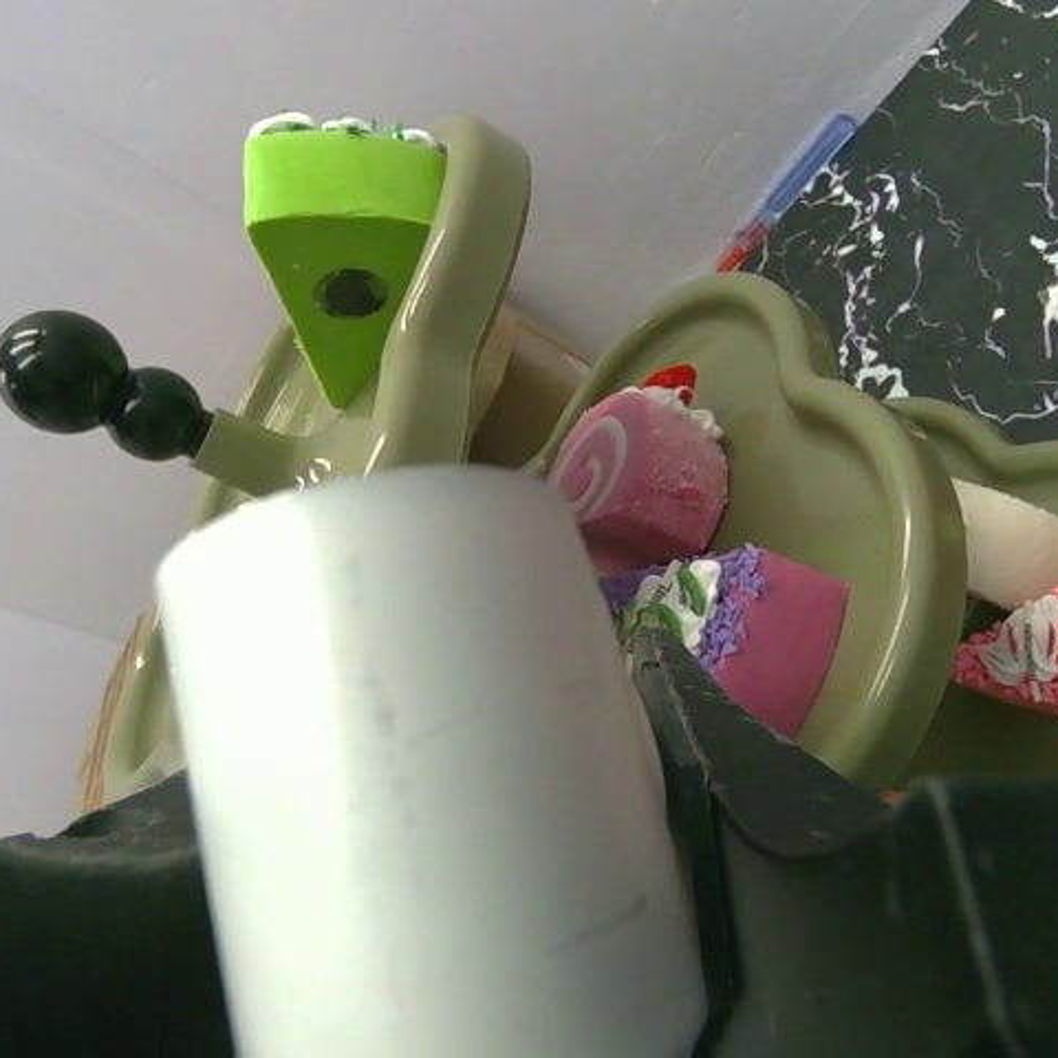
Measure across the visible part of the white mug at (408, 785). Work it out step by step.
Physical size ≈ 4.0 cm
Edges: (196, 823), (652, 742)
Apparent size = √((652 − 196)² + (823 − 742)²) = 463 px
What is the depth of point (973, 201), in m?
0.443
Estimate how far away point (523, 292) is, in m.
0.638
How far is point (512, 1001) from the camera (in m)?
0.071
